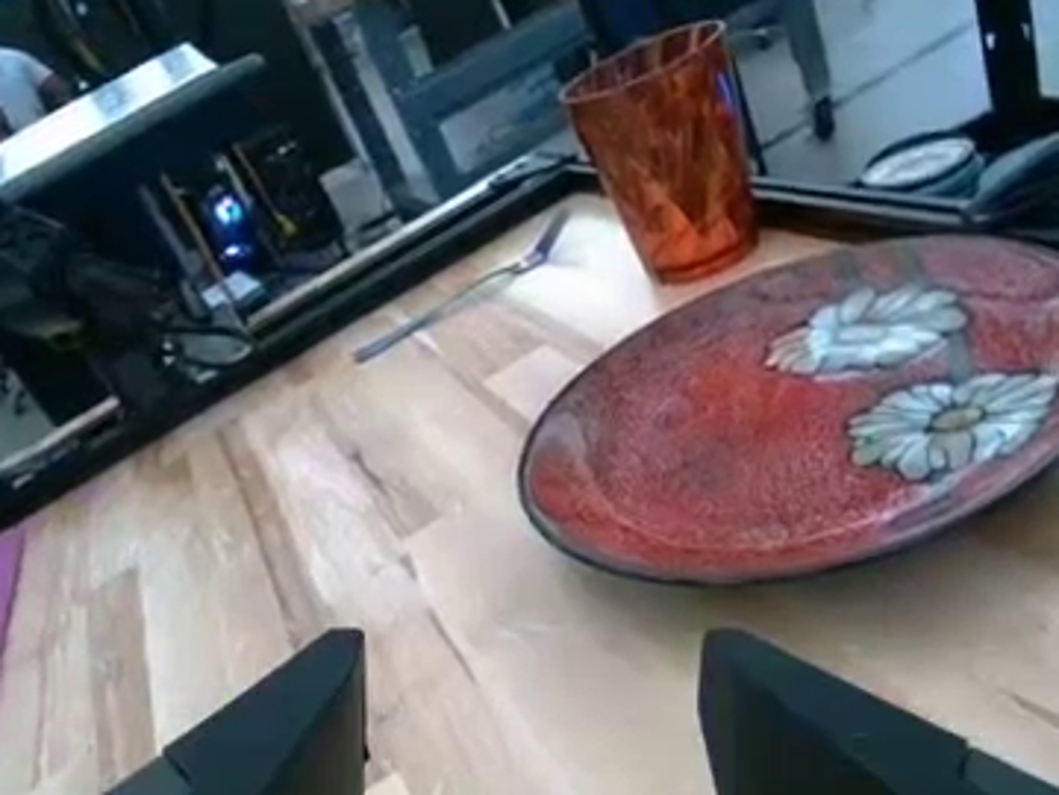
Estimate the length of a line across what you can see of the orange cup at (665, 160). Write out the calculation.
Actual size ≈ 7.8 cm
Edge pixels: (604, 184), (742, 132)
Apparent size = √((742 − 604)² + (184 − 132)²) = 147 px
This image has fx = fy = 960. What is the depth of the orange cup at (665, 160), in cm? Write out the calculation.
Depth = focal length × actual size ÷ apparent size = 960 × 7.8 ÷ 147 = 50.9 cm
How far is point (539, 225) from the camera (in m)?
0.759
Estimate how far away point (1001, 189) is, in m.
0.403
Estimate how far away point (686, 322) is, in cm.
44.0
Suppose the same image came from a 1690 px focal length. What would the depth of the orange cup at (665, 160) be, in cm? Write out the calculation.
Depth = focal length × actual size ÷ apparent size = 1690 × 7.8 ÷ 147 = 89.7 cm
